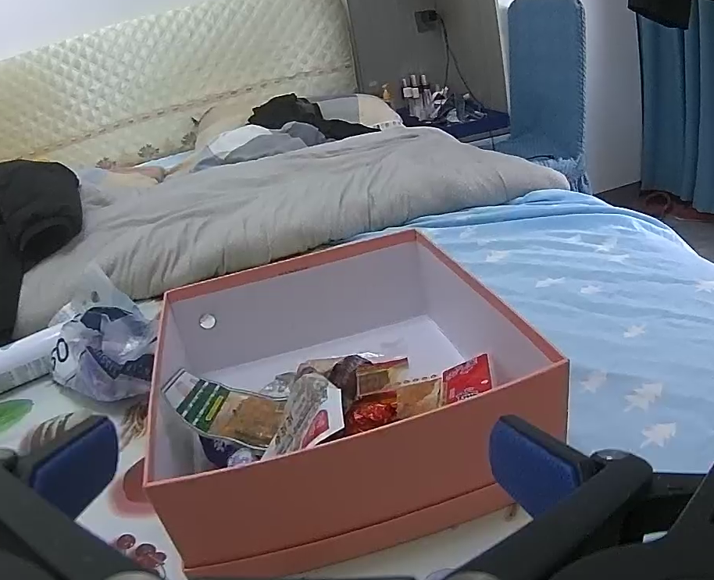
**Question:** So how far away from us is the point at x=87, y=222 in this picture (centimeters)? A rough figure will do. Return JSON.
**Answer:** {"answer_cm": 98}

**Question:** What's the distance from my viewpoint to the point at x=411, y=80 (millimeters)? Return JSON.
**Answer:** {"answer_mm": 2243}

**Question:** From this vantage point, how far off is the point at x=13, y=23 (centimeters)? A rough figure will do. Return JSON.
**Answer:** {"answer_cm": 174}

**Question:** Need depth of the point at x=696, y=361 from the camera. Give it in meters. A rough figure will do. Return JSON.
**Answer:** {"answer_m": 0.53}

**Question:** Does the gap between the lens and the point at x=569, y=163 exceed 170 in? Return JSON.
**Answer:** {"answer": false}

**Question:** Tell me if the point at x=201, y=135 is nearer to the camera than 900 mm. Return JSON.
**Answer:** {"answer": false}

